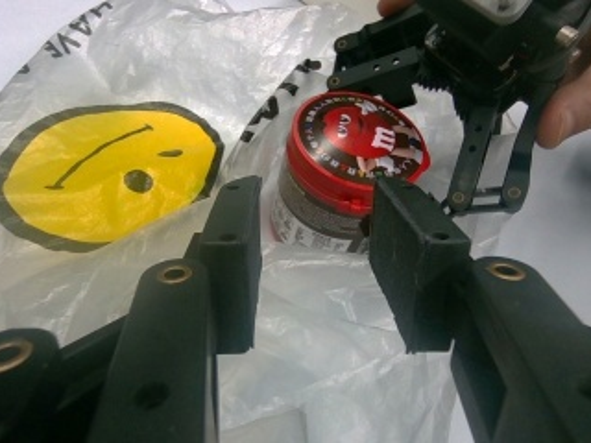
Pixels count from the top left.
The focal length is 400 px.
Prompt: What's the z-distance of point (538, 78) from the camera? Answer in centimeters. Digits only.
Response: 17.6

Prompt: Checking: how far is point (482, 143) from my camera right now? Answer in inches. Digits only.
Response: 7.1

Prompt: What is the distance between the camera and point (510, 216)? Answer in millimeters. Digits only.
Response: 283

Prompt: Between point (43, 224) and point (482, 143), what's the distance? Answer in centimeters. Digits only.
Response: 18.5

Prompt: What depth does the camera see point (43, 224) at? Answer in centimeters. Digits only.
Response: 14.7

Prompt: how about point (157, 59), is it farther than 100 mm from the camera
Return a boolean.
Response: true

